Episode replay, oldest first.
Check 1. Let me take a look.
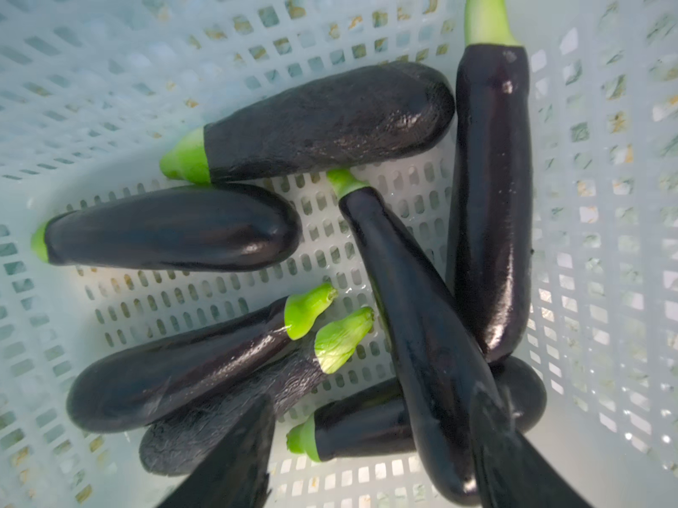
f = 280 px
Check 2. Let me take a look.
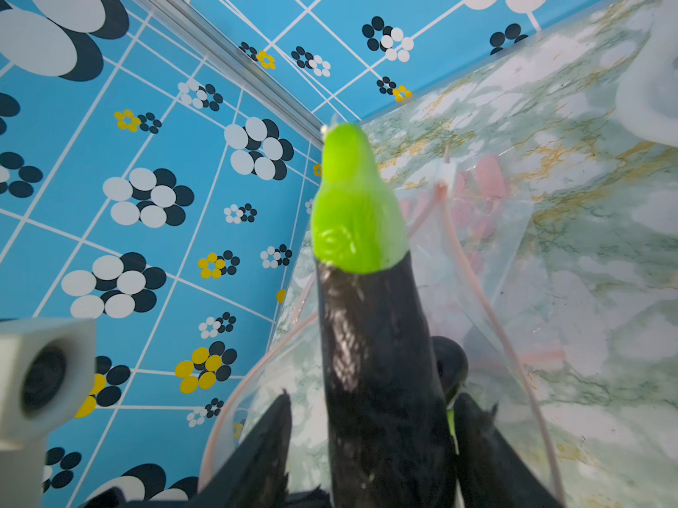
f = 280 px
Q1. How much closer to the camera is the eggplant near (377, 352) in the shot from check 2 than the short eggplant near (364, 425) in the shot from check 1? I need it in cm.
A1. 7.6 cm

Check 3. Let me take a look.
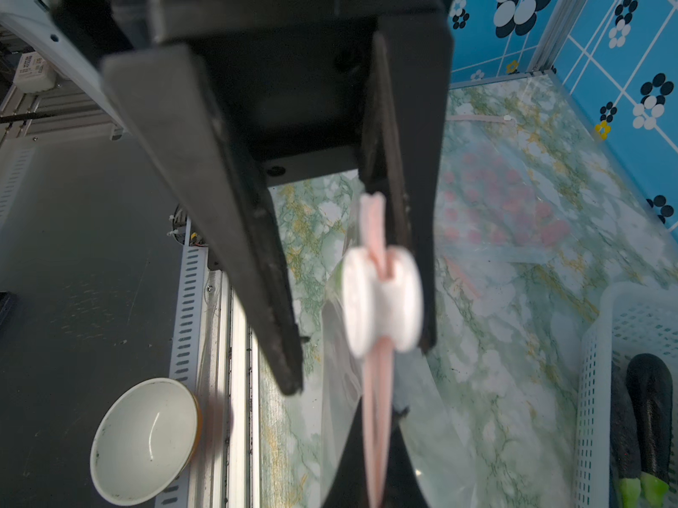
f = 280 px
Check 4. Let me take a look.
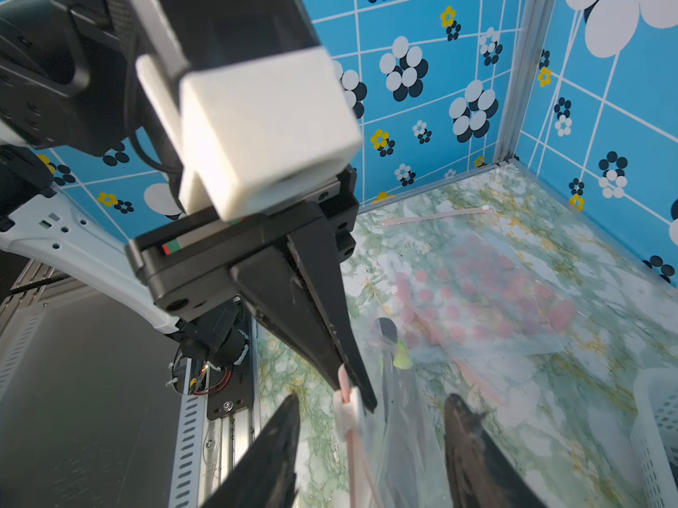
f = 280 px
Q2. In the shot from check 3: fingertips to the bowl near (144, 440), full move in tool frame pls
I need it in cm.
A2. Left: 28.8 cm, down: 28.3 cm, forward: 16.0 cm

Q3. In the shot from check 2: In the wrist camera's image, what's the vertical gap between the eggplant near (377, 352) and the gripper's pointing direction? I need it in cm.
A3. Up: 2.9 cm

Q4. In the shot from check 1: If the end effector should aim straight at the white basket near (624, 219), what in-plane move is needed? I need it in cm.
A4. Right: 9.9 cm, up: 4.8 cm

